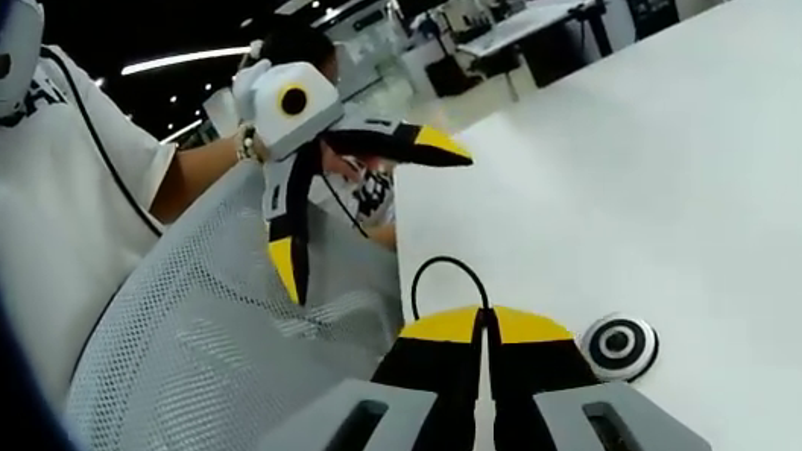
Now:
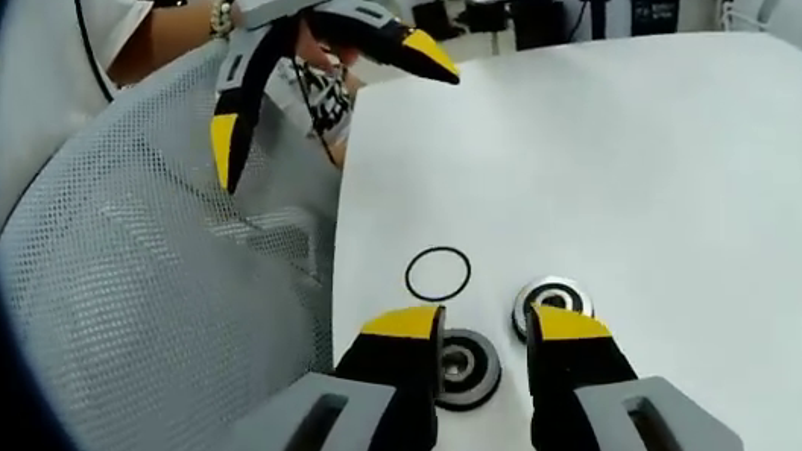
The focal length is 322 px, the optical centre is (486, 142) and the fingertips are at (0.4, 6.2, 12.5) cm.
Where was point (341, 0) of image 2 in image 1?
[350, 117]
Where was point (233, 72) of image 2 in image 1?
[275, 200]
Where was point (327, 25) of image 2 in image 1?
[344, 141]
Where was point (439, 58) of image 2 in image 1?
[451, 147]
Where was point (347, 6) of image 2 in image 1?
[357, 121]
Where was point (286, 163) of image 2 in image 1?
[341, 257]
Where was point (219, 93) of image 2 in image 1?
[268, 221]
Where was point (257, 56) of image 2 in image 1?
[292, 182]
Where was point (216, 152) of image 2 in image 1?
[280, 273]
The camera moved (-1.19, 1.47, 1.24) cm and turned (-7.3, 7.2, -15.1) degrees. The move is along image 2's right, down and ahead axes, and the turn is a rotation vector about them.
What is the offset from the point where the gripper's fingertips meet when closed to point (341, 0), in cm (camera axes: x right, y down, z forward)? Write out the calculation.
Same point in image 1: (350, 117)
Lens distortion: too large to triangulate
Estimated depth ≈ 21.3 cm
Right of the camera ≈ -11.2 cm
Down from the camera ≈ -11.0 cm
From the fingertips = (right, down, depth) - fingertips = (-11.2, -11.0, 21.3) - (0.4, 6.2, 12.5) = (-11.6, -17.2, 8.8) cm
Between the fingers? no
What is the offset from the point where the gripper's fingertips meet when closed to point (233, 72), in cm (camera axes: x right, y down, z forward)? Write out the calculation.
Same point in image 1: (275, 200)
Lens distortion: too large to triangulate
Estimated depth ≈ 16.4 cm
Right of the camera ≈ -17.1 cm
Down from the camera ≈ -4.8 cm
From the fingertips = (right, down, depth) - fingertips = (-17.1, -4.8, 16.4) - (0.4, 6.2, 12.5) = (-17.5, -11.0, 3.9) cm
Between the fingers? no
